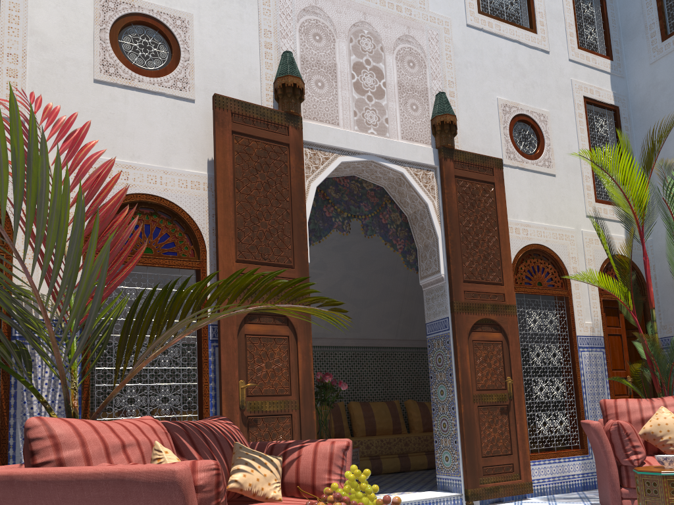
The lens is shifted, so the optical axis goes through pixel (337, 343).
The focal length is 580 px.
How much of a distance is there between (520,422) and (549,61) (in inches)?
122

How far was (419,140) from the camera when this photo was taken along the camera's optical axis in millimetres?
4110

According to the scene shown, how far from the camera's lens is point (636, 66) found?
5283mm

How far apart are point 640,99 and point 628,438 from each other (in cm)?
368

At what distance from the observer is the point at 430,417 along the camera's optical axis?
6300mm

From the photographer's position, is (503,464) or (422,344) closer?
(503,464)

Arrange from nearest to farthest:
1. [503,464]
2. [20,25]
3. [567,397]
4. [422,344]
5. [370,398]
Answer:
[20,25] → [503,464] → [567,397] → [370,398] → [422,344]

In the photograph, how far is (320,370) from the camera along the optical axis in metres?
6.07

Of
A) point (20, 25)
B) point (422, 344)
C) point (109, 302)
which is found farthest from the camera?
point (422, 344)

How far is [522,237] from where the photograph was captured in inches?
175

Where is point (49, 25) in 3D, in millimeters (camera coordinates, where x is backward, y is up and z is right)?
(-3069, 1692, -1529)

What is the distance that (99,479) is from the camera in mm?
1321

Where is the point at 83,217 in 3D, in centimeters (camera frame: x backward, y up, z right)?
(-190, 42, -83)

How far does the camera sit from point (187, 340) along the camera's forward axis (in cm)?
548

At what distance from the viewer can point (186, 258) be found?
3.25 m

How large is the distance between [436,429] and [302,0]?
3.05 metres

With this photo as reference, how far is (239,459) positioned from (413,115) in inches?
116

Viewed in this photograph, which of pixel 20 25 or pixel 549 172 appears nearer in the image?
pixel 20 25

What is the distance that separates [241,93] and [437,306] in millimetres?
1918

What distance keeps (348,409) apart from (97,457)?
4543mm

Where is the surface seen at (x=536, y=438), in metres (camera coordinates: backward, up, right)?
(-6.39, -1.06, 2.21)

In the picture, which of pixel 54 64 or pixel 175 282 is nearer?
pixel 175 282

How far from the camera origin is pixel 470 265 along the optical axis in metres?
4.09
